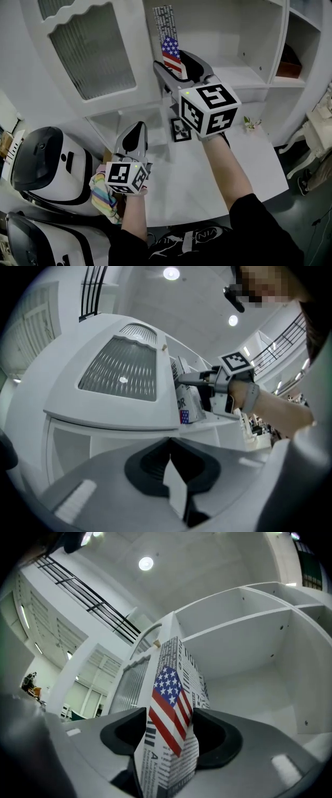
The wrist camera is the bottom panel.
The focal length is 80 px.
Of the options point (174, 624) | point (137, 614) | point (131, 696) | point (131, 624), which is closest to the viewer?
point (131, 696)

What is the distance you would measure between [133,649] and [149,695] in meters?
0.380

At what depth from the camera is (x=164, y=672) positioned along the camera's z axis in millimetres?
107

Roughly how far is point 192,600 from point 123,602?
10.199 ft

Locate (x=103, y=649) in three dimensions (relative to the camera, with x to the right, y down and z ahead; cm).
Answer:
(-130.7, -33.6, 146.1)

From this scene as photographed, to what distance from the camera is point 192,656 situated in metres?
0.268

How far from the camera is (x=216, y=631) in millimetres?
189

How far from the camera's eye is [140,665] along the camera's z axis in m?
0.285

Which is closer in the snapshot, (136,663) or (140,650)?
(136,663)

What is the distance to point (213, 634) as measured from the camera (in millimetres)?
196

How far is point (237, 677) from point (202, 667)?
172 millimetres

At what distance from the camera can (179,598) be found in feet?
10.696

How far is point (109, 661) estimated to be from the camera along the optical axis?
2059mm

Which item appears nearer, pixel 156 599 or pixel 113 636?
pixel 113 636

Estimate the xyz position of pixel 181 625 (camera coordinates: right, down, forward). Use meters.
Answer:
(0.096, -0.255, 0.490)

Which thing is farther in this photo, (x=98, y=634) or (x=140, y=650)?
(x=98, y=634)

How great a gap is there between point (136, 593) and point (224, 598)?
3.890m

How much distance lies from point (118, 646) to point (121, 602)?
2.348m

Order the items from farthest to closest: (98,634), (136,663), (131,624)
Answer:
(131,624) > (98,634) > (136,663)

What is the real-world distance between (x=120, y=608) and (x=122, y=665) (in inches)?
129.79

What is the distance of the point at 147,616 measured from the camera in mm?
3358

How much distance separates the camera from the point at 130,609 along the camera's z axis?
2896 millimetres

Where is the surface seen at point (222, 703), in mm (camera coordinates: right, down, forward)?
(227, 155, 269)
